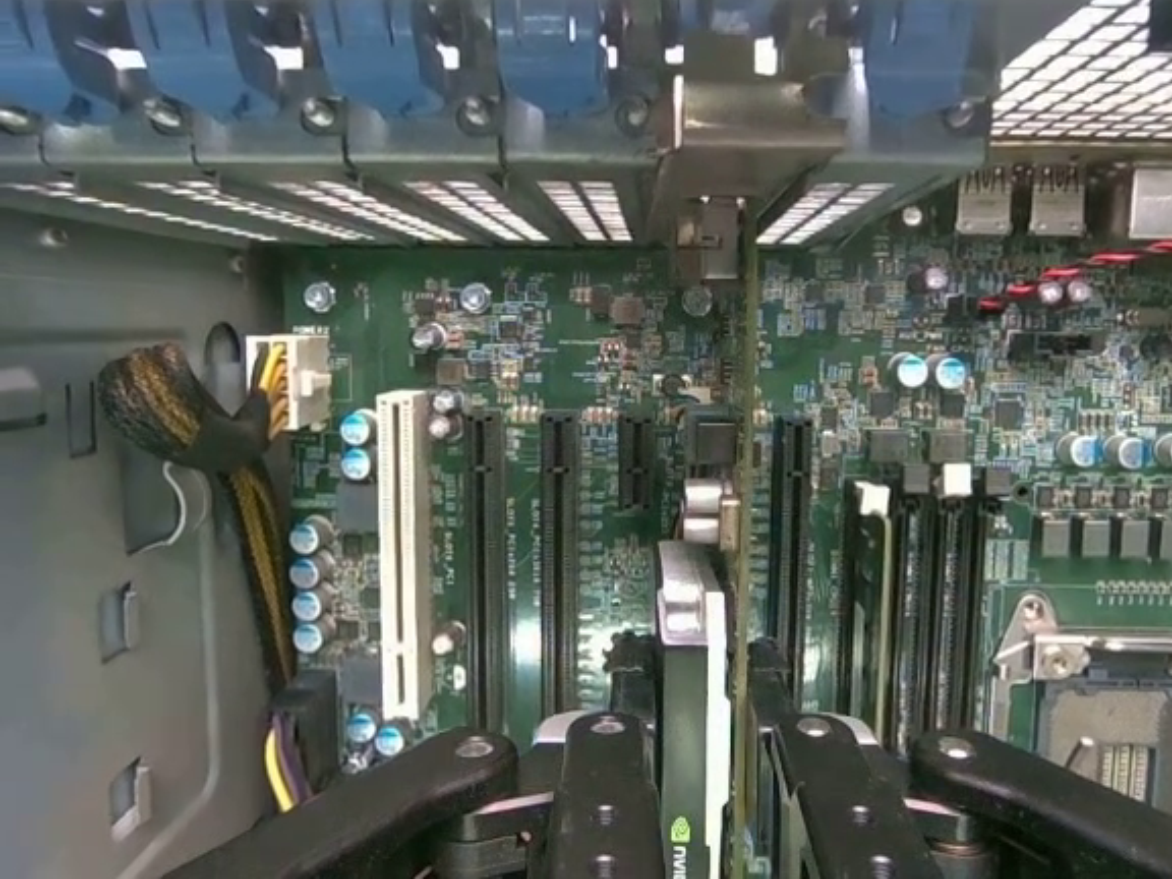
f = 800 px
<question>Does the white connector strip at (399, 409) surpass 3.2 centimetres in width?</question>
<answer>No.</answer>
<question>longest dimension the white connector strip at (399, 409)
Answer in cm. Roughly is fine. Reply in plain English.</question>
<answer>close to 9 centimetres</answer>
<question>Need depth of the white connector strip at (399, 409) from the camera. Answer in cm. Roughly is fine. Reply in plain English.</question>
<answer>The white connector strip at (399, 409) sits about 20 centimetres away.</answer>
